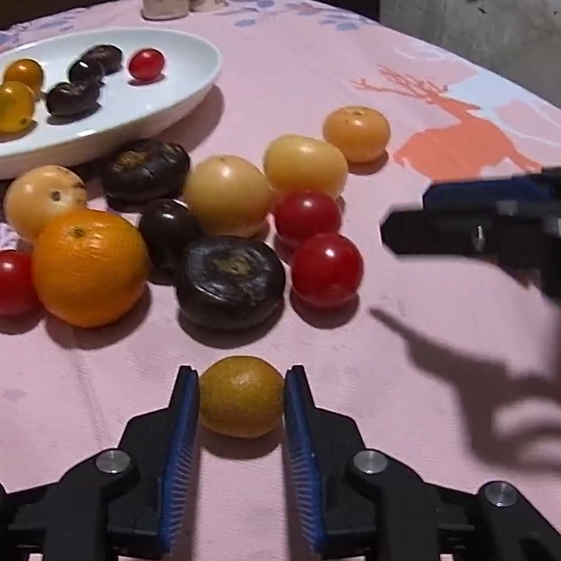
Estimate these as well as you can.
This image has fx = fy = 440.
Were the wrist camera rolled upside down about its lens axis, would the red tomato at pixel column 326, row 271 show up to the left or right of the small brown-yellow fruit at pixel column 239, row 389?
left

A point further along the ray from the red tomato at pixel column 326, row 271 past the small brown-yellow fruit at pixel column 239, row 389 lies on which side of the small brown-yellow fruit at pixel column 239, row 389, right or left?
left

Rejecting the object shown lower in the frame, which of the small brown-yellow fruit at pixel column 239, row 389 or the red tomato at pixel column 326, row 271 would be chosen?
the red tomato

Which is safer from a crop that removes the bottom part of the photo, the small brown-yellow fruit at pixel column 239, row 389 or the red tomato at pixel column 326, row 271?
the red tomato

